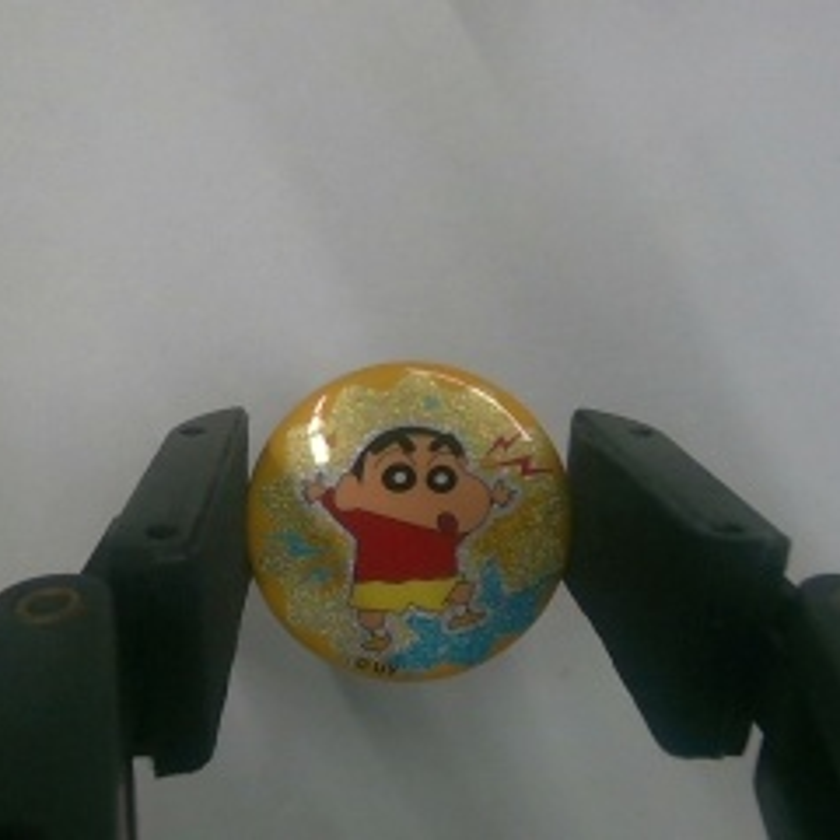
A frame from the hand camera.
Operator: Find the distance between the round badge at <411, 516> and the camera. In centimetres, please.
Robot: That's 8.4 centimetres.
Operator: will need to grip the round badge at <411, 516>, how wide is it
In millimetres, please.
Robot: My estimate is 36 millimetres.
